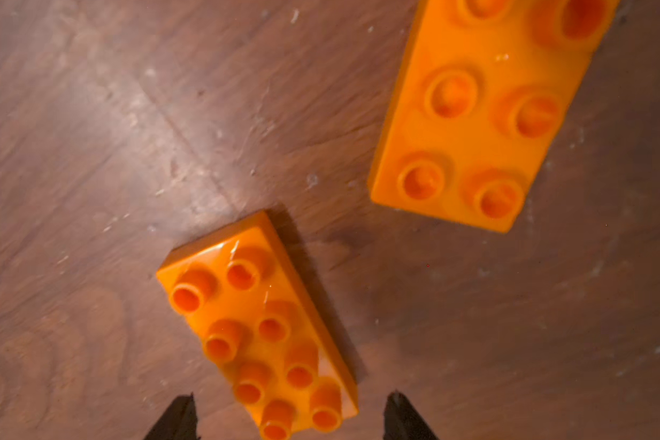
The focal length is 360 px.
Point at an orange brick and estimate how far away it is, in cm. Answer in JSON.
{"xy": [256, 325], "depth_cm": 9.1}
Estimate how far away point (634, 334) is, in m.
0.10
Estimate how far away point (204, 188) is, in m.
0.09
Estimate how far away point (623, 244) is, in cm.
8.8
